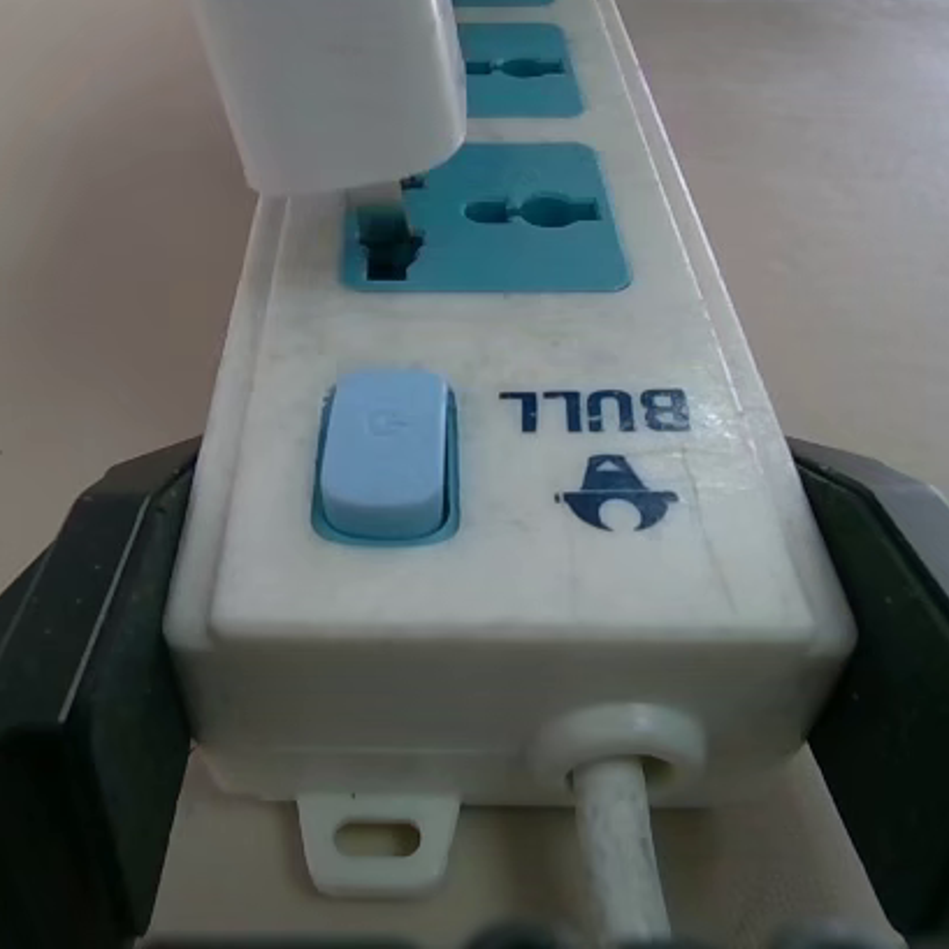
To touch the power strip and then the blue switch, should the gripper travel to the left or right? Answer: left
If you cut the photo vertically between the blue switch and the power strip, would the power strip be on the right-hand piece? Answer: yes
